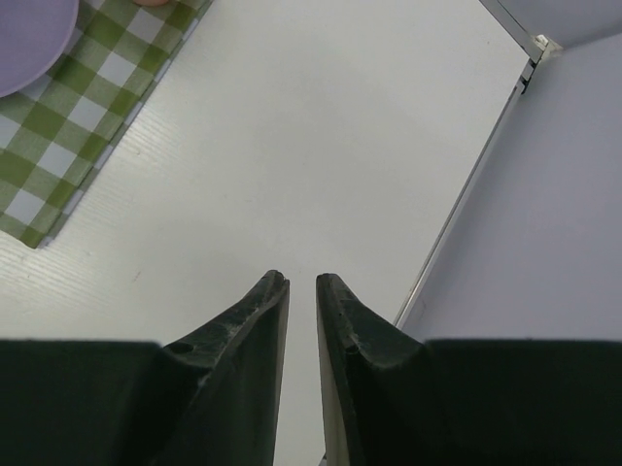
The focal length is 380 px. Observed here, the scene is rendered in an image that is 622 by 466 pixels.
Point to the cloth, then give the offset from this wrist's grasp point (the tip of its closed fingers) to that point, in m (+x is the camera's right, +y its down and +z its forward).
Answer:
[68,127], offset (-0.207, -0.108, 0.180)

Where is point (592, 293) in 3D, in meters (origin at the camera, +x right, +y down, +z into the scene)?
(0.267, 0.060, 0.355)

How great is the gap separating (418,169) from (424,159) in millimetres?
15

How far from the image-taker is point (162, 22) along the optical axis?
344mm

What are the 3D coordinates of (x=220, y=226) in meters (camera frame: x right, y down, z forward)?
(-0.091, -0.003, 0.391)

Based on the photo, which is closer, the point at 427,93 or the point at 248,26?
the point at 248,26

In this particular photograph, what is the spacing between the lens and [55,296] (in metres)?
0.344

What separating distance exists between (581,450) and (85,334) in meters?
0.409

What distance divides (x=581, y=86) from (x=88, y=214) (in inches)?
23.39

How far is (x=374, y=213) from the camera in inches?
17.99

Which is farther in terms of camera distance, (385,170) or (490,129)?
(490,129)

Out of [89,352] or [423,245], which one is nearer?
[89,352]

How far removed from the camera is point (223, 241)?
0.394 metres

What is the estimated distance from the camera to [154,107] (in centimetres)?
35.6

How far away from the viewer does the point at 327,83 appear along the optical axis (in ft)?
1.365

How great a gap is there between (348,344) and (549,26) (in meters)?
0.630

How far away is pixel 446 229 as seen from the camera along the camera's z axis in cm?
50.8

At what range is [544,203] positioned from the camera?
0.447 metres
